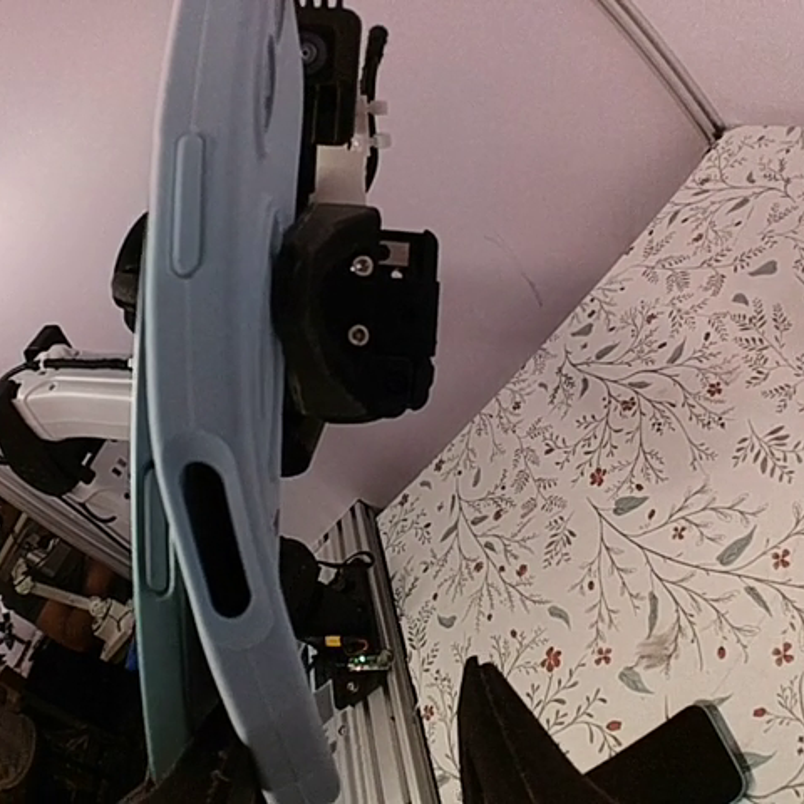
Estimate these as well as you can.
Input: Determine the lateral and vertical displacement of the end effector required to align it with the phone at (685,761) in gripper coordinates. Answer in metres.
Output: The alignment correction needed for the phone at (685,761) in the end effector's frame is 0.19 metres to the right and 0.20 metres down.
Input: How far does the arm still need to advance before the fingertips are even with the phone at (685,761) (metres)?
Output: Around 0.07 metres to go.
